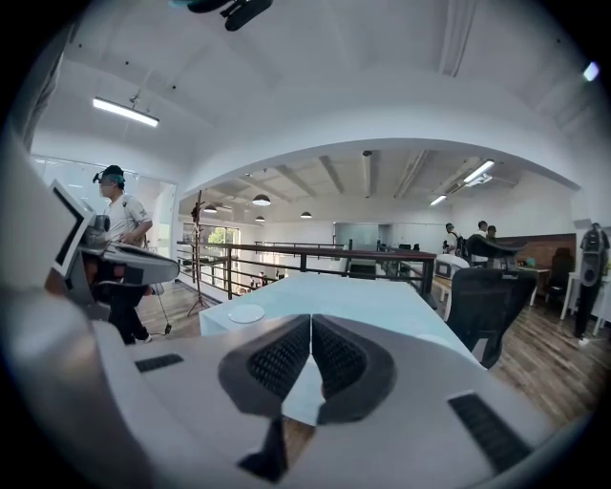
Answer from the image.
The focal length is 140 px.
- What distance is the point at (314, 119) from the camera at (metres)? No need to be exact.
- 1.48 metres
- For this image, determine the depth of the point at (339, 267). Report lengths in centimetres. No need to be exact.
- 544 centimetres
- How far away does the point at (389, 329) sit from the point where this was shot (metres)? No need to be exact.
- 0.46 metres
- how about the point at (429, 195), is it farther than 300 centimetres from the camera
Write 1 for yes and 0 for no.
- 1
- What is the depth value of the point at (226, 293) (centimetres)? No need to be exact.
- 221 centimetres
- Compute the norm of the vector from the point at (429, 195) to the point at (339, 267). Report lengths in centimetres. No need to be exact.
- 470 centimetres
